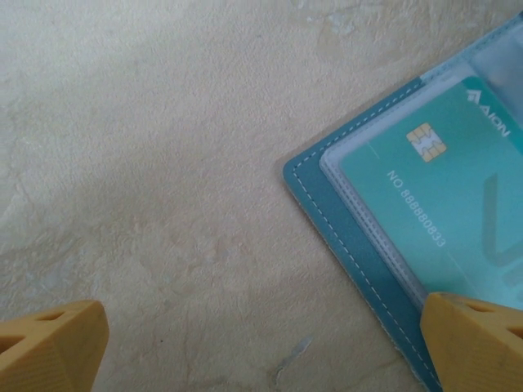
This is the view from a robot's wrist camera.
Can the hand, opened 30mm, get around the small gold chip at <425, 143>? Yes.
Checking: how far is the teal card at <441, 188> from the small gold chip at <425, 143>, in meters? 0.015m.
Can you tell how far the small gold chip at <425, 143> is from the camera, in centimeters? 10.1cm.
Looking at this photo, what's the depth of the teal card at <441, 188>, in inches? 3.9in.
